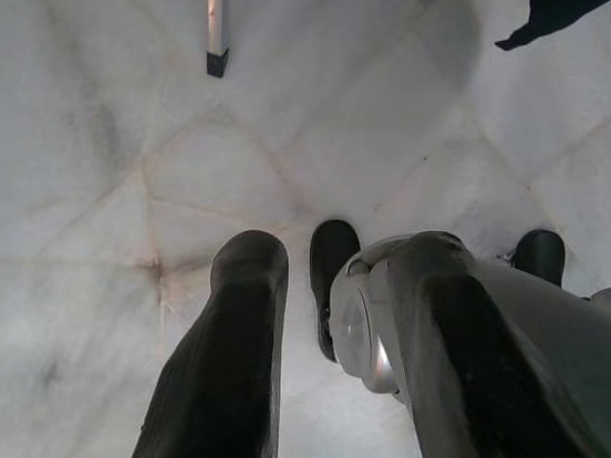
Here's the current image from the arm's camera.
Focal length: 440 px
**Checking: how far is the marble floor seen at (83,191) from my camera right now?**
591 mm

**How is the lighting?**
Rather dim, with soft shadows.

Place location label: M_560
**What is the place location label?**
The place location label is M_560.

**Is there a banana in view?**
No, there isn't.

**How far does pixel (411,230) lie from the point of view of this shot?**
611 mm

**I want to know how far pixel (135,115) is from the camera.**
586 mm

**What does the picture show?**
Two dark gripper fingers point over a pale, veined floor, with dark shoe-like shapes, a rounded grey object and a metal leg with a black tip in view.

